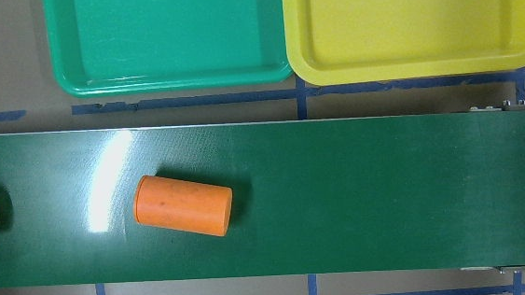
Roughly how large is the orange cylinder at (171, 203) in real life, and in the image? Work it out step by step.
Real size ≈ 8.7 cm
Edges: (134, 198), (229, 212)
Apparent size = √((229 − 134)² + (212 − 198)²) = 96 px
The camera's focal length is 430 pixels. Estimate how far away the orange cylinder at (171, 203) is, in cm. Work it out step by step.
Distance = focal length × real size / apparent size = 430 × 8.7 / 96 = 39.0 cm
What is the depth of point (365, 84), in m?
0.465
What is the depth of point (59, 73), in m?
0.439
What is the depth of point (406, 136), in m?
0.405
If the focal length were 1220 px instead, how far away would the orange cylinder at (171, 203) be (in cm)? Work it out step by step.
Distance = focal length × real size / apparent size = 1220 × 8.7 / 96 = 110.6 cm
